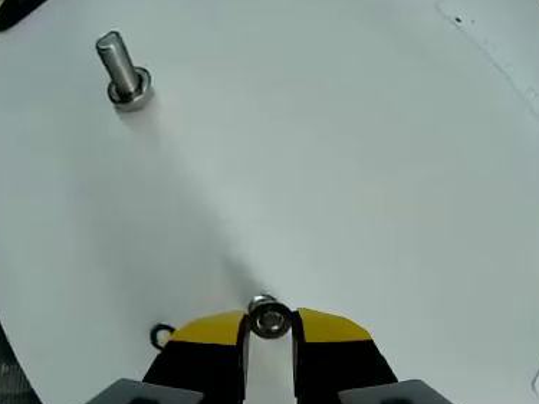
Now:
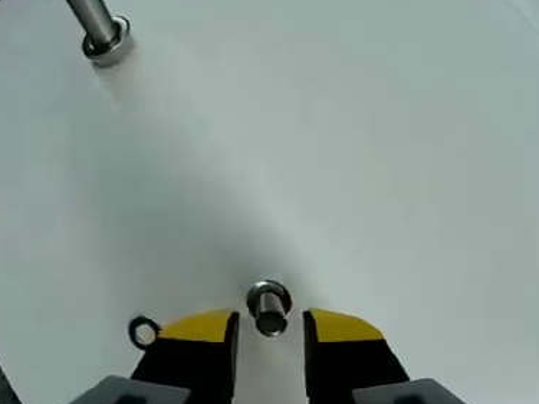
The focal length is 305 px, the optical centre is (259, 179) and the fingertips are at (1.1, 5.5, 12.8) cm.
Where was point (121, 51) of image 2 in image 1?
[142, 100]
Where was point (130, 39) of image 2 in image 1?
[150, 90]
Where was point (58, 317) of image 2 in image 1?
[80, 323]
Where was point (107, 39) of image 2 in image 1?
[130, 90]
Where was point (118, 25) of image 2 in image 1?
[140, 76]
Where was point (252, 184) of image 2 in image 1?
[251, 218]
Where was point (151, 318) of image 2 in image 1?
[168, 324]
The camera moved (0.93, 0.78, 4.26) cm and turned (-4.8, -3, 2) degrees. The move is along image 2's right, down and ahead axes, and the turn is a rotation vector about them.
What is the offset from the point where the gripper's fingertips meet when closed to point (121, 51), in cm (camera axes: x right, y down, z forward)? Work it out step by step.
In image 1: (142, 100)
Lens distortion: too large to triangulate
Estimated depth ≈ 17.4 cm
Right of the camera ≈ -9.1 cm
Down from the camera ≈ -8.5 cm
From the fingertips = (right, down, depth) - fingertips = (-9.1, -8.5, 17.4) - (1.1, 5.5, 12.8) = (-10.2, -14.0, 4.6) cm
Is that point where the fingertips would close? no
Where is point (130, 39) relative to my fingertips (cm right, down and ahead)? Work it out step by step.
In image 1: (150, 90)
Lens distortion: too large to triangulate
Estimated depth ≈ 17.5 cm
Right of the camera ≈ -8.6 cm
Down from the camera ≈ -9.4 cm
From the fingertips = (right, down, depth) - fingertips = (-8.6, -9.4, 17.5) - (1.1, 5.5, 12.8) = (-9.7, -14.9, 4.7) cm
Is that point where the fingertips would close? no
